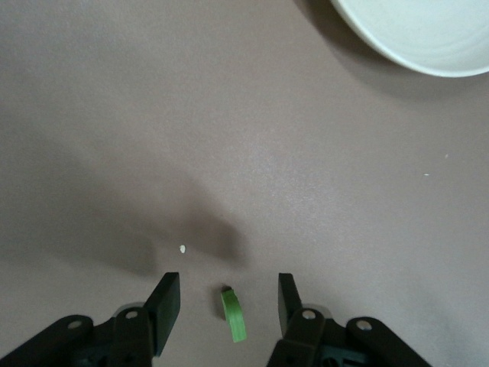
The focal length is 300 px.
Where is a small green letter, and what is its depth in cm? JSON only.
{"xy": [233, 313], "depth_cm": 16.9}
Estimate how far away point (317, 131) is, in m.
0.18
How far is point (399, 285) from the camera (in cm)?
22.4
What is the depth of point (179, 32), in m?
0.15
